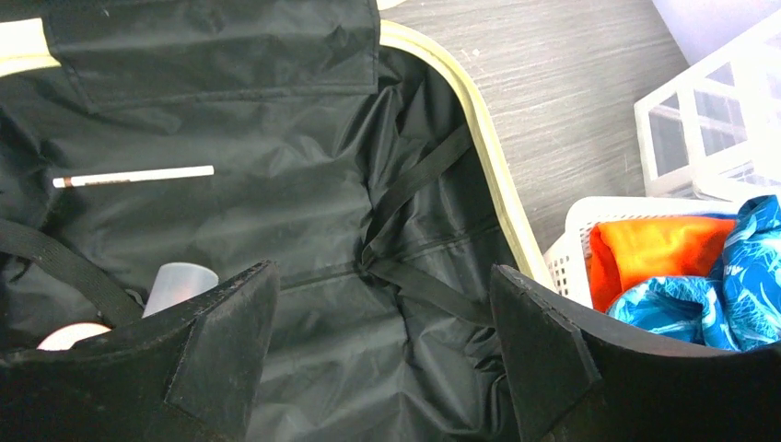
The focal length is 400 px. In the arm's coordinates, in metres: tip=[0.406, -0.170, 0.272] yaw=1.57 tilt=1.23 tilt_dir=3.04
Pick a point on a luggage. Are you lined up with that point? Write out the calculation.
Luggage: at (334, 347)
Where the gripper would land if lowered straight down: (317, 327)
Gap right in the picture ≈ 0.016 m
Gap up in the picture ≈ -0.018 m
Picture right, in the arm's axes = (cos(yaw), sin(yaw)) = (cos(1.57), sin(1.57)) = (0.001, 1.000)
Picture up, in the arm's axes = (-sin(yaw), cos(yaw)) = (-1.000, 0.001)
Move = gap right × picture right + gap up × picture up = 0.016 × (0.001, 1.000) + (-0.018) × (-1.000, 0.001) = (0.018, 0.016) m
Target = tip + move = (0.406, -0.170) + (0.018, 0.016) = (0.424, -0.154) m
Distance to move = √(0.018² + 0.016²) = 0.024 m
Lined up (within 0.02 m)? 0.024 ≥ 0.02, so no
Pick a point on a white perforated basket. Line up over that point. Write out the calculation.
White perforated basket: at (598, 209)
Where the gripper would land if lowered straight down: (317, 327)
Gap right in the picture ≈ 0.253 m
Gap up in the picture ≈ 0.109 m
Picture right, in the arm's axes = (cos(yaw), sin(yaw)) = (cos(1.57), sin(1.57)) = (0.001, 1.000)
Picture up, in the arm's axes = (-sin(yaw), cos(yaw)) = (-1.000, 0.001)
Move = gap right × picture right + gap up × picture up = 0.253 × (0.001, 1.000) + 0.109 × (-1.000, 0.001) = (-0.109, 0.253) m
Target = tip + move = (0.406, -0.170) + (-0.109, 0.253) = (0.297, 0.083) m
Distance to move = √((-0.109)² + 0.253²) = 0.275 m
Lined up to begin with (within 0.02 m)? 0.275 ≥ 0.02, so no
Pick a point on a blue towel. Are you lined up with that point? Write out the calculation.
Blue towel: at (716, 310)
Where the gripper would land if lowered straight down: (317, 327)
Gap right in the picture ≈ 0.319 m
Gap up in the picture ≈ 0.009 m
Picture right, in the arm's axes = (cos(yaw), sin(yaw)) = (cos(1.57), sin(1.57)) = (0.001, 1.000)
Picture up, in the arm's axes = (-sin(yaw), cos(yaw)) = (-1.000, 0.001)
Move = gap right × picture right + gap up × picture up = 0.319 × (0.001, 1.000) + 0.009 × (-1.000, 0.001) = (-0.009, 0.319) m
Target = tip + move = (0.406, -0.170) + (-0.009, 0.319) = (0.397, 0.149) m
Distance to move = √((-0.009)² + 0.319²) = 0.319 m
Lined up (within 0.02 m)? 0.319 ≥ 0.02, so no
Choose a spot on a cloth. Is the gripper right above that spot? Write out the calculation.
Cloth: at (644, 249)
Where the gripper would land if lowered straight down: (317, 327)
Gap right in the picture ≈ 0.297 m
Gap up in the picture ≈ 0.072 m
Picture right, in the arm's axes = (cos(yaw), sin(yaw)) = (cos(1.57), sin(1.57)) = (0.001, 1.000)
Picture up, in the arm's axes = (-sin(yaw), cos(yaw)) = (-1.000, 0.001)
Move = gap right × picture right + gap up × picture up = 0.297 × (0.001, 1.000) + 0.072 × (-1.000, 0.001) = (-0.072, 0.297) m
Target = tip + move = (0.406, -0.170) + (-0.072, 0.297) = (0.334, 0.127) m
Distance to move = √((-0.072)² + 0.297²) = 0.306 m
Lined up (within 0.02 m)? 0.306 ≥ 0.02, so no
